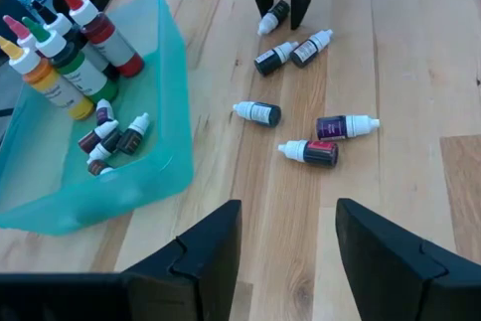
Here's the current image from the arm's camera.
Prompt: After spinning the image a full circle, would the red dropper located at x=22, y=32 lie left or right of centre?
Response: left

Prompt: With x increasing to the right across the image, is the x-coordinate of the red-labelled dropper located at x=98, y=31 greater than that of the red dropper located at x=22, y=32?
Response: yes

